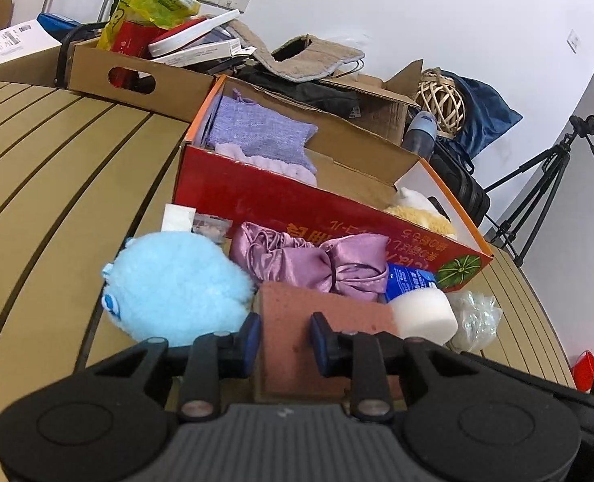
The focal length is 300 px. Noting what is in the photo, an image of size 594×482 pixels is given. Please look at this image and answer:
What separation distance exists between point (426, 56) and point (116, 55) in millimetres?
935

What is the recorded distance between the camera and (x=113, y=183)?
223 millimetres

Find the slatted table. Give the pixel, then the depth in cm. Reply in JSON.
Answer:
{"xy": [66, 172], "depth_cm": 20.6}

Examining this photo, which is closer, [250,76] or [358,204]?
[358,204]

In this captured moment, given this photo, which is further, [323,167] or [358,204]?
[323,167]

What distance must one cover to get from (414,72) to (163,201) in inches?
24.89

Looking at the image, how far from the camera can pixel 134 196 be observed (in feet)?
0.737

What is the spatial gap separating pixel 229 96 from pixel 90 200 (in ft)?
0.780

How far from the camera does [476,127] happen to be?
29.73 inches

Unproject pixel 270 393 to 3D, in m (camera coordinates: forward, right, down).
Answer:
(0.124, -0.012, 0.069)

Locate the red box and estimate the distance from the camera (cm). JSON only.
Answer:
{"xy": [288, 204], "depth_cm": 21.3}

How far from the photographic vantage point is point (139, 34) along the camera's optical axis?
28.5cm

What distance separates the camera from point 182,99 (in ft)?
1.106

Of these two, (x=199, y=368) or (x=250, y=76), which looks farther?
(x=250, y=76)

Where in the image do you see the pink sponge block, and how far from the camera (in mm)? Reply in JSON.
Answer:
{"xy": [288, 335], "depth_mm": 147}

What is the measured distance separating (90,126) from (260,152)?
206mm

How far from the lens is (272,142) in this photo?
0.342 meters

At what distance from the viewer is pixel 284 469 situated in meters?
0.041

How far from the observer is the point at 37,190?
0.581 feet

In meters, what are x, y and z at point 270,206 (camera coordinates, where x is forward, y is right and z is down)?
(0.214, -0.018, -0.025)
